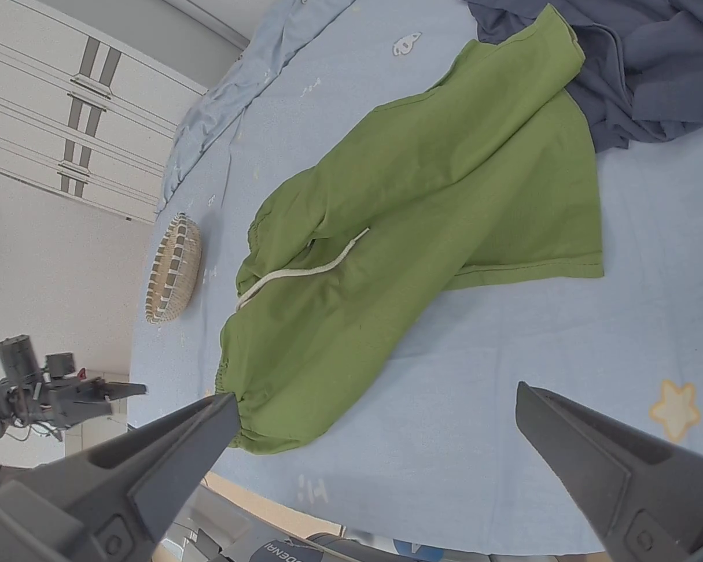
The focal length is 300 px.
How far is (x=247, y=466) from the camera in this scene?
1.263ft

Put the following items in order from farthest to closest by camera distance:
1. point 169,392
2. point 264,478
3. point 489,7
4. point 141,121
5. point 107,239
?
point 107,239 → point 141,121 → point 169,392 → point 264,478 → point 489,7

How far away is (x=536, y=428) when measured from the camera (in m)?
0.08

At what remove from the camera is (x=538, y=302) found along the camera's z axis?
19.1cm

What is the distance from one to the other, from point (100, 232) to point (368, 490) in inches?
113.56

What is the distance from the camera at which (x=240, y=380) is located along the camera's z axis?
1.151 ft

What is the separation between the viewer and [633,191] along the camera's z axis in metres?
0.15

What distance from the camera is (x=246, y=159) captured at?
0.62 metres

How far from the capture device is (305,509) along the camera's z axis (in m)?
0.30

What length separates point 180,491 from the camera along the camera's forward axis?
61 mm

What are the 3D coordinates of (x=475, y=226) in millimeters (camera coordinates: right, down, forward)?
(87, -37, 198)

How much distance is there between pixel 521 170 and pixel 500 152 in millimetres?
36

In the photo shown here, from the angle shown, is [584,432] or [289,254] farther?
[289,254]

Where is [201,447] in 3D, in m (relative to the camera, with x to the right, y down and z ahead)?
(-0.040, 0.045, 0.072)

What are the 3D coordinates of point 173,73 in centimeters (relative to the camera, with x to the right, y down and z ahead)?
(-86.0, -94.9, 109.8)

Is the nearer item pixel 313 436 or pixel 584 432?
pixel 584 432

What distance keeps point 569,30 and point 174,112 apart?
175.8 cm

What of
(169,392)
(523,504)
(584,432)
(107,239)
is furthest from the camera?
(107,239)

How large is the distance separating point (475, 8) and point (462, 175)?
250mm

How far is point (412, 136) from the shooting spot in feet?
0.75

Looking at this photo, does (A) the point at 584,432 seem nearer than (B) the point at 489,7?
Yes

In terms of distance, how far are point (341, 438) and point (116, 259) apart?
120.70 inches

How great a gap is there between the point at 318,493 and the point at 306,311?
0.20 meters
